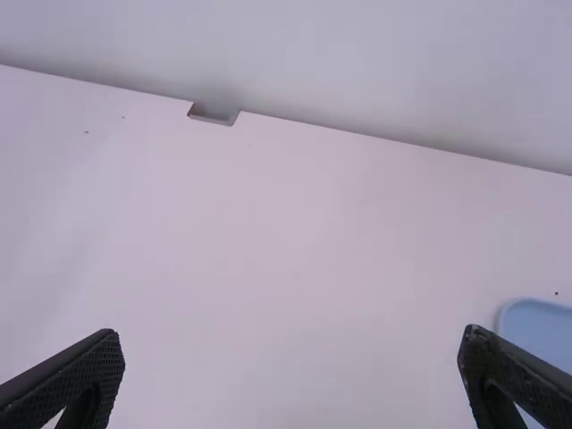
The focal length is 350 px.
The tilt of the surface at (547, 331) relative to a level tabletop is 1°.
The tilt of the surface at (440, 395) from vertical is 90°.
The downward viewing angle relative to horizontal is 57°.
